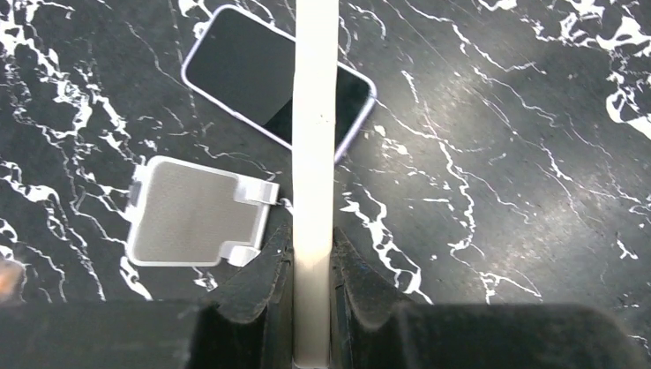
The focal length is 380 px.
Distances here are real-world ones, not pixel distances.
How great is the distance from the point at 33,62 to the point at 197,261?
271mm

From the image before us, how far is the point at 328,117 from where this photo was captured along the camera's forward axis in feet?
0.36

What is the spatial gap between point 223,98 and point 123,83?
10.4cm

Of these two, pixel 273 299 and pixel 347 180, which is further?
pixel 347 180

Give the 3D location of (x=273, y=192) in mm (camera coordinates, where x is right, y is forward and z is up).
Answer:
(-39, 285, -6)

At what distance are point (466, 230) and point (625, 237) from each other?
103 mm

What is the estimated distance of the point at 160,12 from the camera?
1.083 ft

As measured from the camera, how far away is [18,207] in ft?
1.12

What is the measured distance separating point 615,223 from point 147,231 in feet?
0.99

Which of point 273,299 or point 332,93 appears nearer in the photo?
point 273,299

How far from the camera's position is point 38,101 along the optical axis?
345mm

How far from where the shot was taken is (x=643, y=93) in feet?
0.86

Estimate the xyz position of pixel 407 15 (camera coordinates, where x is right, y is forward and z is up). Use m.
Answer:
(0.063, 0.294, 0.130)

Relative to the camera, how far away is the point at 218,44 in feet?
1.00

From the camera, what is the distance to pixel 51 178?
1.105 ft

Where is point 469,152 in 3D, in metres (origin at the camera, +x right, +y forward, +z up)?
(0.105, 0.279, 0.023)

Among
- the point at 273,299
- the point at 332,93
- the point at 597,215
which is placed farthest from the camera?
the point at 597,215

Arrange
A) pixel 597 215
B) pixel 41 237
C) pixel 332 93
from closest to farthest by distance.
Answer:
pixel 332 93
pixel 597 215
pixel 41 237

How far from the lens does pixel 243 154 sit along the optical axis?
0.31 meters

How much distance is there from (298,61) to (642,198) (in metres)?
0.27

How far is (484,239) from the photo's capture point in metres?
0.27

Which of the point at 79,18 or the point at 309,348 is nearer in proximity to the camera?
the point at 309,348

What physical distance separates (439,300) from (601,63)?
0.663 feet
